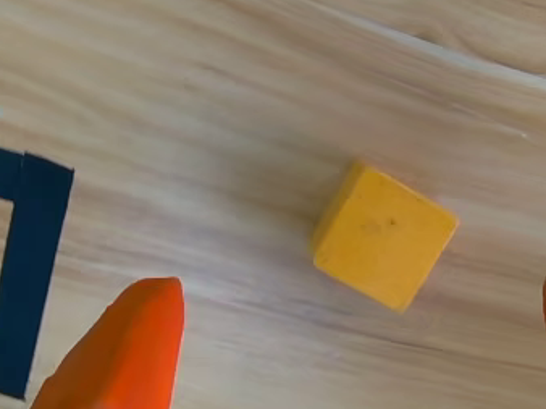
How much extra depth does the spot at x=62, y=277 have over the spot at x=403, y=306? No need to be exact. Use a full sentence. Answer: Relative to the camera, the spot at x=62, y=277 is deeper than the spot at x=403, y=306 by 42 millimetres.
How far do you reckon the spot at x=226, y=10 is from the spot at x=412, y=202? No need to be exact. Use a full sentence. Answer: The actual distance between the spot at x=226, y=10 and the spot at x=412, y=202 is close to 101 millimetres.
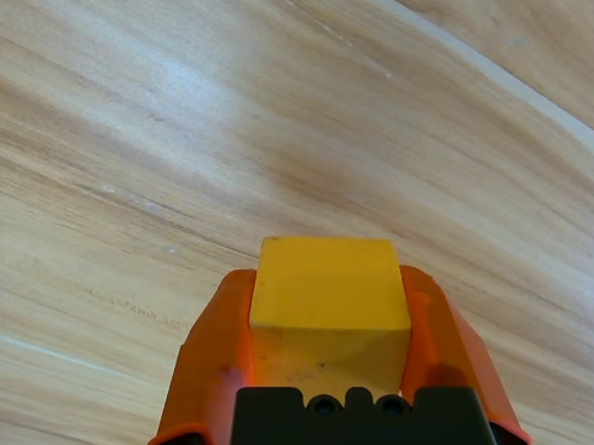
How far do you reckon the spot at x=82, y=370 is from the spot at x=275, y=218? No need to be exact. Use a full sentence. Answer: The actual distance between the spot at x=82, y=370 and the spot at x=275, y=218 is close to 136 millimetres.
